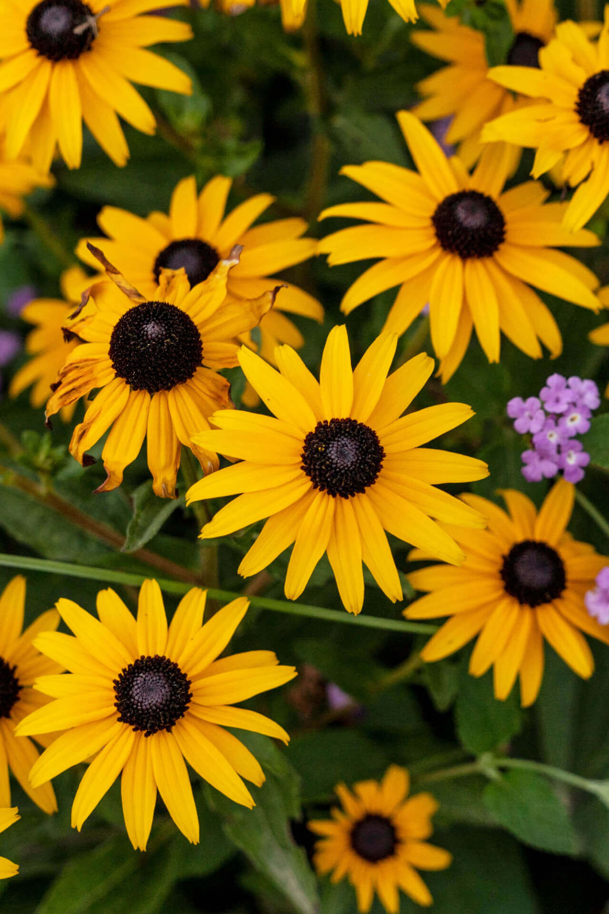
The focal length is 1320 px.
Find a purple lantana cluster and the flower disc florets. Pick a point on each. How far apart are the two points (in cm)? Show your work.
Purple lantana cluster: pixel (555, 427), depth ~ 31.5 cm
Flower disc florets: pixel (155, 346), depth ~ 27.4 cm
Gap in the image plane ~ 9.3 cm
Depth gap = 31.5 - 27.4 = 4.1 cm
Straight-line distance = sqrt(gap in the image plane**2 + depth gap**2) = sqrt(9.3**2 + 4.1**2) = 10.2 cm
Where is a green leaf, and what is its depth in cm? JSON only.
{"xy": [531, 811], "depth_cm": 33.2}
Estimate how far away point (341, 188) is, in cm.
44.0
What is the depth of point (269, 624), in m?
0.38
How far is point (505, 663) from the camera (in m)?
0.32
